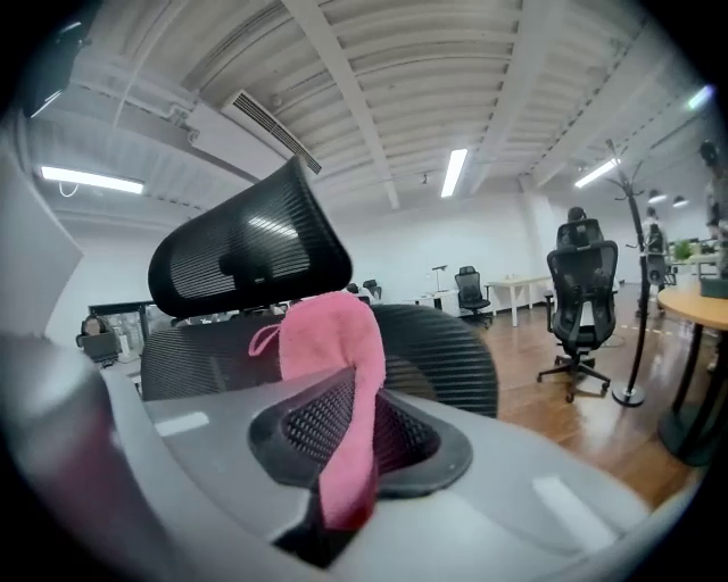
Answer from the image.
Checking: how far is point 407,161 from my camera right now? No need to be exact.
approx. 2.3 meters
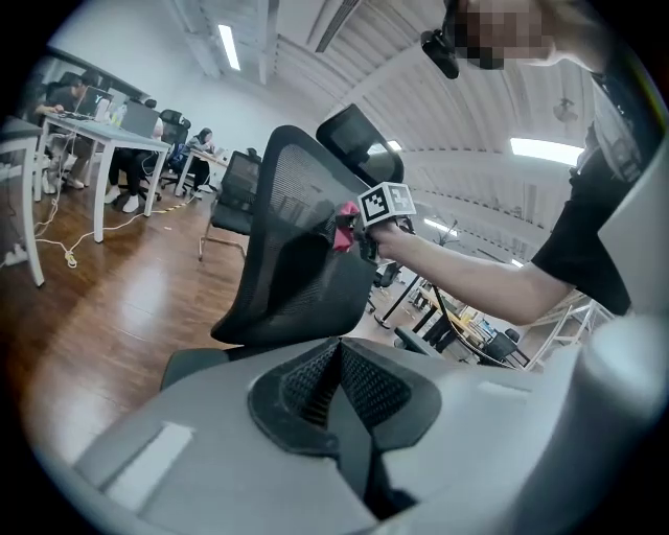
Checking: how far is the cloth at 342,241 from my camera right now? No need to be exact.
approx. 0.4 meters
